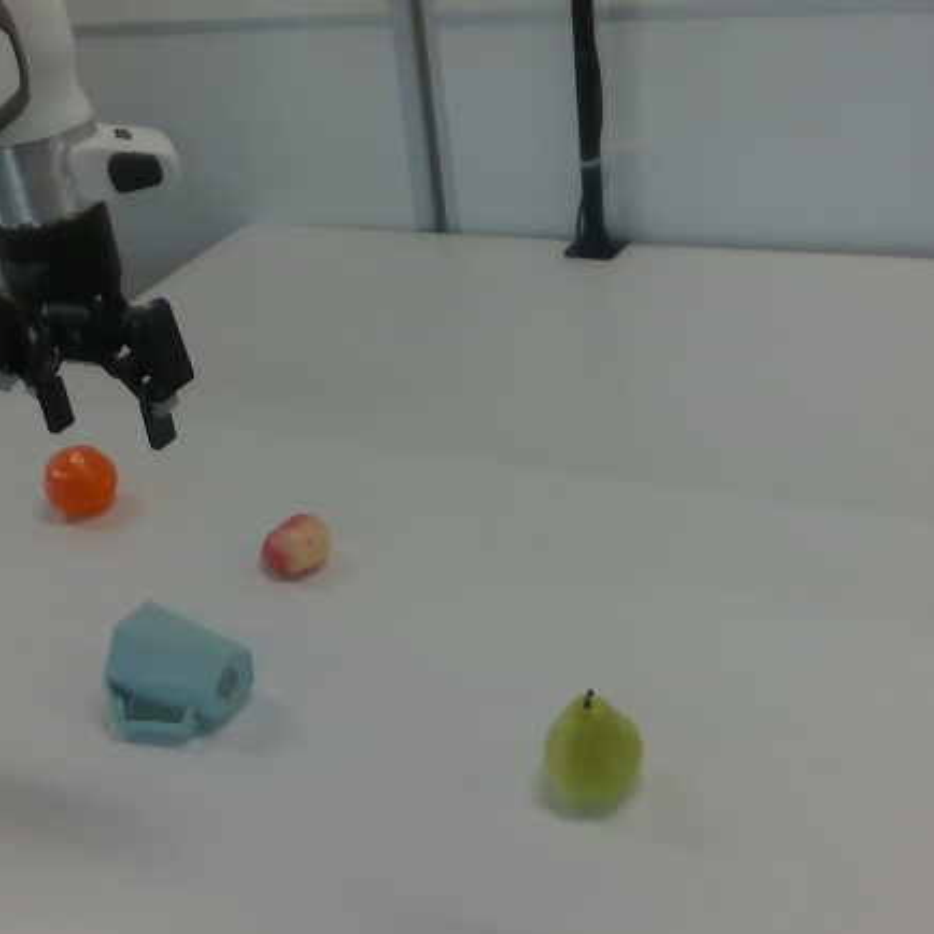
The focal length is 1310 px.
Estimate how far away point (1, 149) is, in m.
0.768
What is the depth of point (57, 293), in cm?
82.3
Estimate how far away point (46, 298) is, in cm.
82.5
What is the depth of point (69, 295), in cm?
82.6
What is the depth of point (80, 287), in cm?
82.6
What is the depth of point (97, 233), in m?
0.825
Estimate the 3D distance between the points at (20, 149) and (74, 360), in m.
0.156
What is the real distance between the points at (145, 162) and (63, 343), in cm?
14.1
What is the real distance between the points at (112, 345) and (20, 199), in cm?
11.4
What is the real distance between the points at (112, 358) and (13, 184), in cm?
12.9
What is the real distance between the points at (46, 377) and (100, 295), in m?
0.108
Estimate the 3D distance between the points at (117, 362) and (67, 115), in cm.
15.9
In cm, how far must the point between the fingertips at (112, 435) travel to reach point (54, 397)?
5.1
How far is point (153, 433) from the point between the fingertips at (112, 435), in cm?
5.2
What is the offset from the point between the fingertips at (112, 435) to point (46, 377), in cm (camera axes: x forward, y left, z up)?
-0.3, 4.6, 4.1
